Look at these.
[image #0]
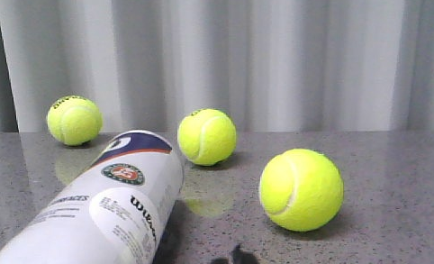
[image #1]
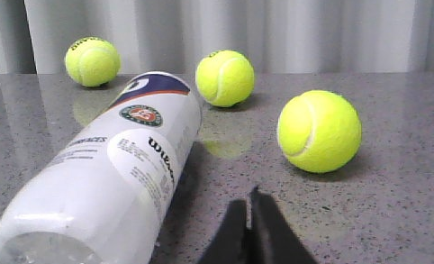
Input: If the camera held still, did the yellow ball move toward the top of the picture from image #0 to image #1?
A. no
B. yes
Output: B.
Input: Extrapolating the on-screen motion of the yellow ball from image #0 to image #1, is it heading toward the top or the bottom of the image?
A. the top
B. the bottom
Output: A.
